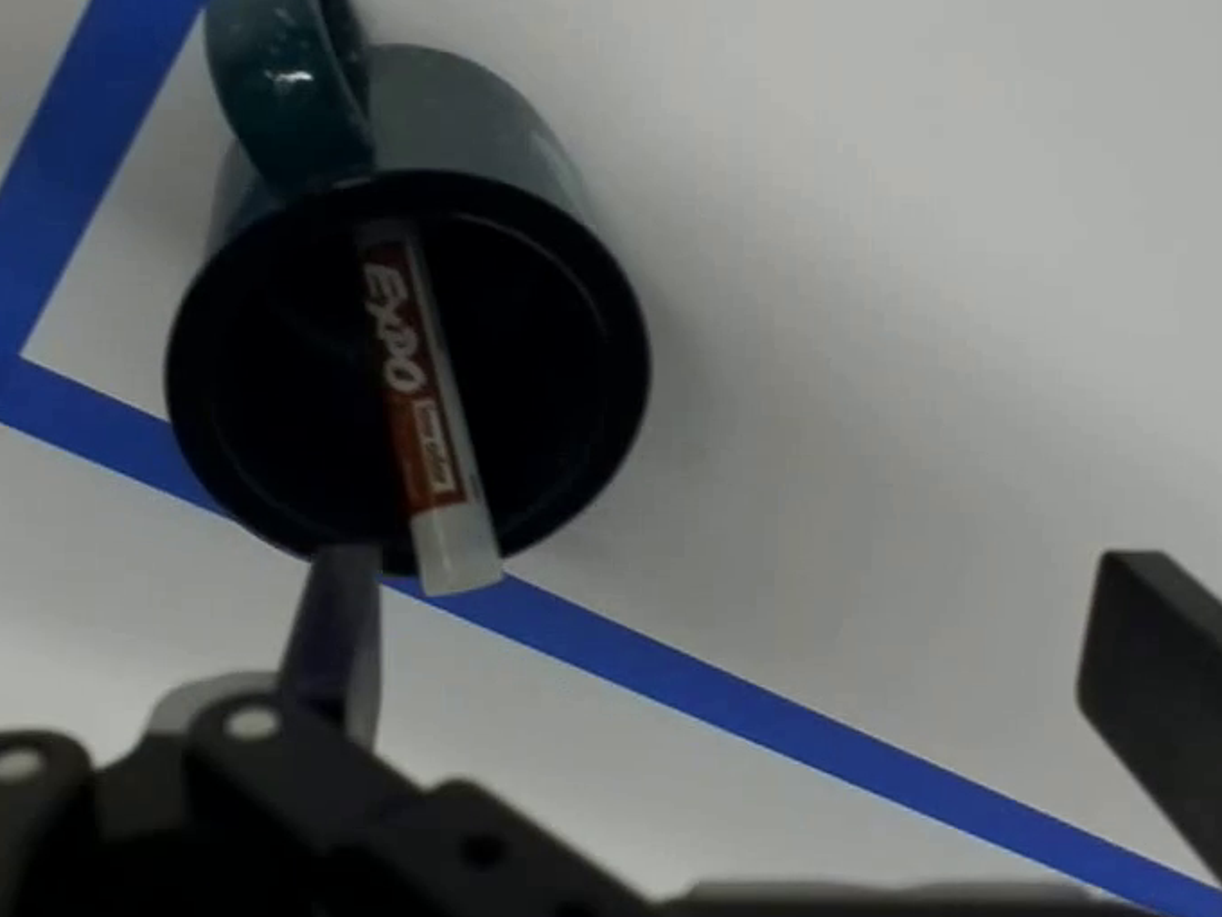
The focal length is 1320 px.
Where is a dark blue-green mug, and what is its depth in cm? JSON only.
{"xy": [385, 132], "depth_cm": 27.5}
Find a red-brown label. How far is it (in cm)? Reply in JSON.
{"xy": [392, 293], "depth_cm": 30.5}
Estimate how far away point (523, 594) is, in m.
0.443
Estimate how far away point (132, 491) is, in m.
0.401
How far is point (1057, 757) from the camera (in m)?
0.514
